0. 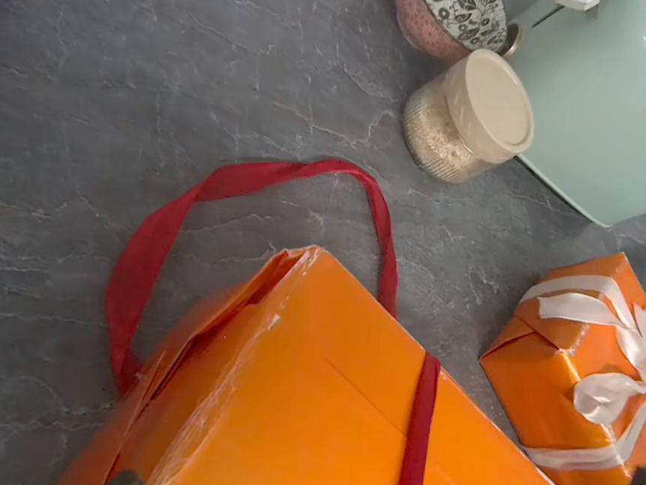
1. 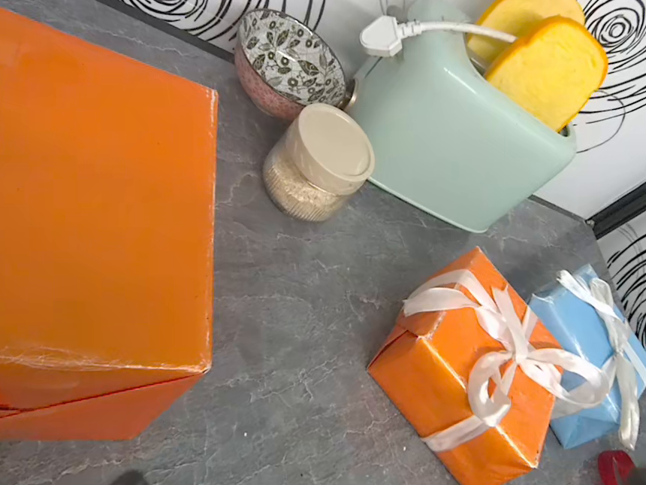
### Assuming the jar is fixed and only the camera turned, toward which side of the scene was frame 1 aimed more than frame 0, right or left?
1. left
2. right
2.

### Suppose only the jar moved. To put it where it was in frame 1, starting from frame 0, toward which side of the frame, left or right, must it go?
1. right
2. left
2.

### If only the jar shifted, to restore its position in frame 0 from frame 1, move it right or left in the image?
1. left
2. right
2.

